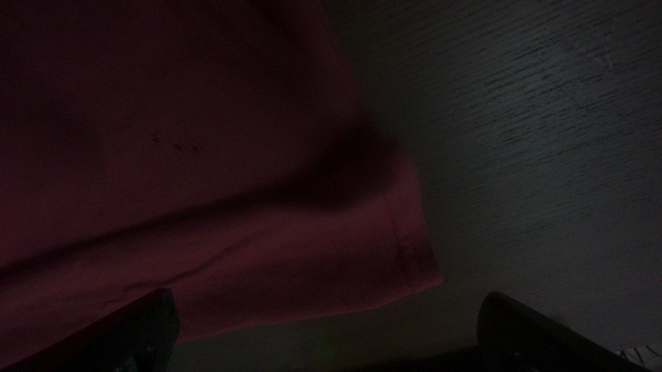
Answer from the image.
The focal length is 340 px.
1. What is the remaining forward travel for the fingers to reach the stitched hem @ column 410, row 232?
5.0 cm
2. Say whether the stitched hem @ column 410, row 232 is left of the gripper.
No
